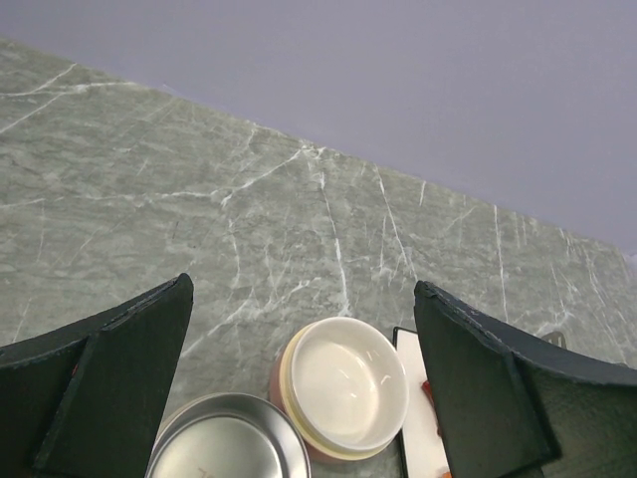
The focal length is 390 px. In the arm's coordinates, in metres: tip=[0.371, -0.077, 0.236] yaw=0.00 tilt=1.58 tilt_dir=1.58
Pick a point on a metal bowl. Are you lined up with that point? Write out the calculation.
Metal bowl: at (226, 435)
Spot straight below the gripper: (201, 420)
Gap right in the image ≈ 0.022 m
Gap up in the image ≈ -0.005 m
Image right, in the arm's axes = (cos(yaw), sin(yaw)) = (cos(0.00), sin(0.00)) = (1.000, 0.000)
Image up, in the arm's axes = (-sin(yaw), cos(yaw)) = (0.000, 1.000)
Move = gap right × image right + gap up × image up = 0.022 × (1.000, 0.000) + (-0.005) × (0.000, 1.000) = (0.022, -0.005) m
Target = tip + move = (0.371, -0.077) + (0.022, -0.005) = (0.393, -0.082) m
Length of the move = √(0.022² + (-0.005)²) = 0.023 m
Lined up (within 0.02 m)? 0.023 ≥ 0.02, so no
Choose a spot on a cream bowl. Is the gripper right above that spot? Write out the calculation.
Cream bowl: at (348, 380)
Spot straight below the gripper: (201, 420)
Gap right in the image ≈ 0.128 m
Gap up in the image ≈ 0.053 m
Image right, in the arm's axes = (cos(yaw), sin(yaw)) = (cos(0.00), sin(0.00)) = (1.000, 0.000)
Image up, in the arm's axes = (-sin(yaw), cos(yaw)) = (0.000, 1.000)
Move = gap right × image right + gap up × image up = 0.128 × (1.000, 0.000) + 0.053 × (0.000, 1.000) = (0.128, 0.053) m
Target = tip + move = (0.371, -0.077) + (0.128, 0.053) = (0.499, -0.024) m
Length of the move = √(0.128² + 0.053²) = 0.139 m
Lined up (within 0.02 m)? 0.139 ≥ 0.02, so no
